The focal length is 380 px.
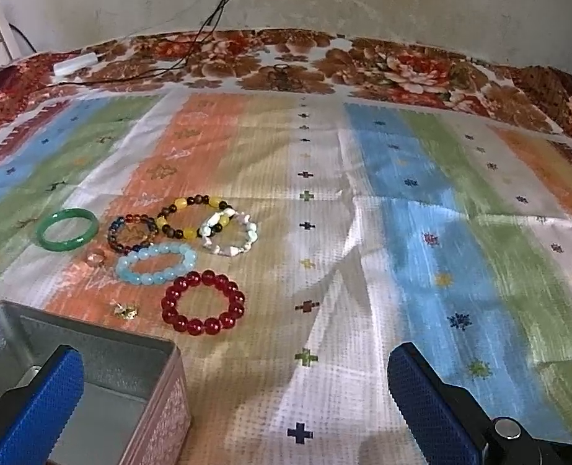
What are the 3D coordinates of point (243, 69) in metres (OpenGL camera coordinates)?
(-0.100, 0.419, -0.913)

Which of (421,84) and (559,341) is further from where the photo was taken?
(421,84)

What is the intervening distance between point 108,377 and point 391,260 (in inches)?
11.02

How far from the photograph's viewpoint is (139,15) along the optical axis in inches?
40.05

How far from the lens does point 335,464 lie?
19.8 centimetres

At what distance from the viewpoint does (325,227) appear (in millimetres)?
407

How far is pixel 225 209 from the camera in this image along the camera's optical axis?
0.43 m

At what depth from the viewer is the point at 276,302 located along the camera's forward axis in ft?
1.06

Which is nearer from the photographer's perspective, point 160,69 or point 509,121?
point 509,121

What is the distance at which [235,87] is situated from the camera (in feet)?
2.72

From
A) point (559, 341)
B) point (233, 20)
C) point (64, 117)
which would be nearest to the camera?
point (559, 341)

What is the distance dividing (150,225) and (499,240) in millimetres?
410

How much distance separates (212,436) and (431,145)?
58.8 centimetres

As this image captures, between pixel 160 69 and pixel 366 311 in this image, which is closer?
pixel 366 311

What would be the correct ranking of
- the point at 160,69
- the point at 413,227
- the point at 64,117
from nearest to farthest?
the point at 413,227 < the point at 64,117 < the point at 160,69

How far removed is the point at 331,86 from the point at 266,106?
0.773 ft

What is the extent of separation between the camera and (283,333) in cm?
28.7

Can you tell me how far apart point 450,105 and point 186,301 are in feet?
2.69

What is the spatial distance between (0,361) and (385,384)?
0.28m

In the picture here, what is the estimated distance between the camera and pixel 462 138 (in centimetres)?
67.5

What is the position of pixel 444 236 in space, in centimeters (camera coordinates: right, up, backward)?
(18.2, -0.3, -41.1)

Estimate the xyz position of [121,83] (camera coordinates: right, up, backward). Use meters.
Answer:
(-0.419, 0.396, -0.875)

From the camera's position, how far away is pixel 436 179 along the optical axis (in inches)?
20.26
